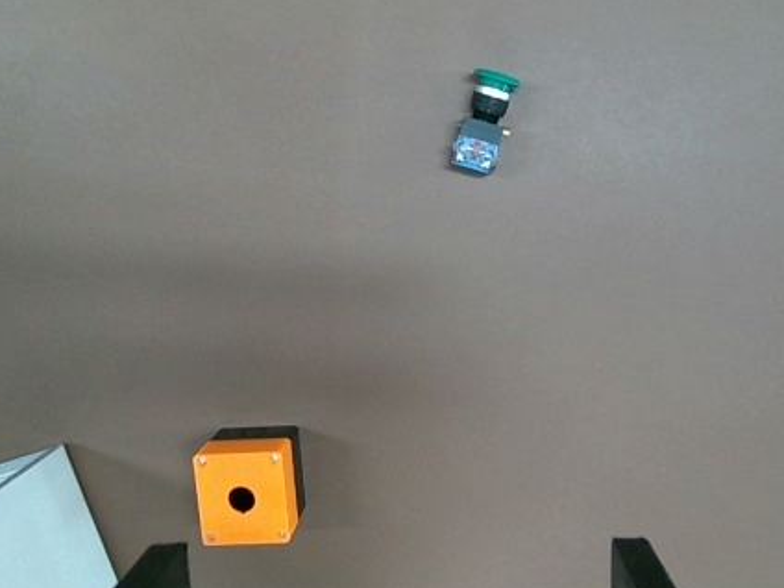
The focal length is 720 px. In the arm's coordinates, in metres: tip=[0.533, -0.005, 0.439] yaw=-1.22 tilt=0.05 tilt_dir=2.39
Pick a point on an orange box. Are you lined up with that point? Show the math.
Orange box: at (248, 472)
Spot straight below the gripper: (454, 286)
Error right in the picture ≈ -0.164 m
Error up in the picture ≈ -0.141 m
Picture right, in the arm's axes = (cos(yaw), sin(yaw)) = (cos(-1.22), sin(-1.22)) = (0.344, -0.939)
Picture up, in the arm's axes = (-sin(yaw), cos(yaw)) = (0.939, 0.344)
Move = error right · picture right + error up · picture up = -0.164 · (0.344, -0.939) + (-0.141) · (0.939, 0.344) = (-0.189, 0.105) m
Goal = tip + move = (0.533, -0.005) + (-0.189, 0.105) = (0.344, 0.100) m
Distance to move = √((-0.189)² + 0.105²) = 0.216 m
Lined up (within 0.02 m)? 0.216 ≥ 0.02, so no
